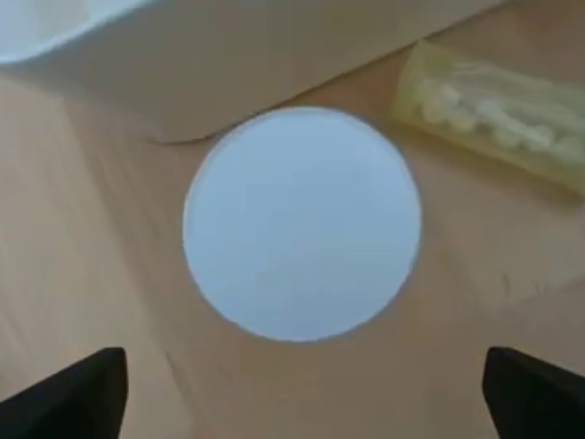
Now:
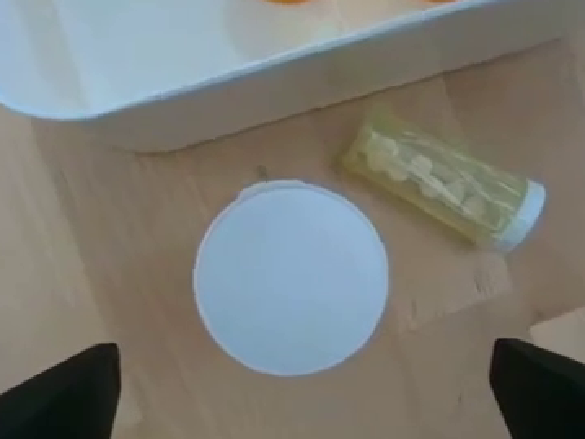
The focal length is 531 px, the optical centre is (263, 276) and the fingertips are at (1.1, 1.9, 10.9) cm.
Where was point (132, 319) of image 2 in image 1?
[179, 319]
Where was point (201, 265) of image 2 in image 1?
[188, 221]
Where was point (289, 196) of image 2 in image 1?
[290, 123]
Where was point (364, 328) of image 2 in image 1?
[393, 281]
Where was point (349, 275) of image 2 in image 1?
[367, 211]
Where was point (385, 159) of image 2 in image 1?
[445, 107]
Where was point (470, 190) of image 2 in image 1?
[562, 125]
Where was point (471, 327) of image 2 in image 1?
out of view
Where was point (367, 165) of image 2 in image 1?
[423, 117]
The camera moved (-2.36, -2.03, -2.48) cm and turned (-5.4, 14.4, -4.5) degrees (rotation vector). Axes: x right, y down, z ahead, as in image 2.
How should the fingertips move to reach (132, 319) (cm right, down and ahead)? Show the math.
Match in image 1: (179, 319)
Lens distortion: small
Without the rotation = (179, 319) rotated by (5.4, -14.4, 4.5) degrees = (32, 257)
Disparity in x = 32 − 132 = -100 px
Pixels from centre = 32 − 263 = -231 px
Depth = (focal length × move right − pixels from centre × move ahead) ÷ disparity = (531 × (-2.36) − (-231) × (-2.48)) ÷ (-100) = (-1253.16 − 572.88) ÷ (-100) = -1826.04 ÷ (-100) = 18.3 cm
Right of the camera = (x − centre x) × depth ÷ focal length = (132 − 263) × 18.3 ÷ 531 = -4.5 cm
Down from the camera = (y − centre y) × depth ÷ focal length = (319 − 276) × 18.3 ÷ 531 = 1.5 cm
From the fingertips = (right, down, depth) − fingertips = (-4.5, 1.5, 18.3) − (1.1, 1.9, 10.9) = (-5.6, -0.4, 7.4) cm
Would closing now pinch that exact spot? no
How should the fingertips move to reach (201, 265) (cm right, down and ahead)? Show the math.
Match in image 1: (188, 221)
Lens distortion: small
Without the rotation = (188, 221) rotated by (5.4, -14.4, 4.5) degrees = (49, 152)
Disparity in x = 49 − 201 = -152 px
Pixels from centre = 49 − 263 = -214 px
Depth = (focal length × move right − pixels from centre × move ahead) ÷ disparity = (531 × (-2.36) − (-214) × (-2.48)) ÷ (-152) = (-1253.16 − 530.72) ÷ (-152) = -1783.88 ÷ (-152) = 11.7 cm
Right of the camera = (x − centre x) × depth ÷ focal length = (201 − 263) × 11.7 ÷ 531 = -1.4 cm
Down from the camera = (y − centre y) × depth ÷ focal length = (265 − 276) × 11.7 ÷ 531 = -0.2 cm
From the fingertips = (right, down, depth) − fingertips = (-1.4, -0.2, 11.7) − (1.1, 1.9, 10.9) = (-2.5, -2.1, 0.8) cm
Would closing now pinch that exact spot? maybe
